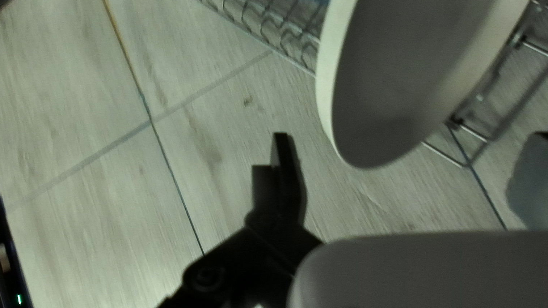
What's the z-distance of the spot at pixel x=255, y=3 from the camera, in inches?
About 17.8 in.
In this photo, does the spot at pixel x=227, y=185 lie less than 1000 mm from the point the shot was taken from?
Yes.
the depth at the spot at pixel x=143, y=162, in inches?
That's 19.8 in.
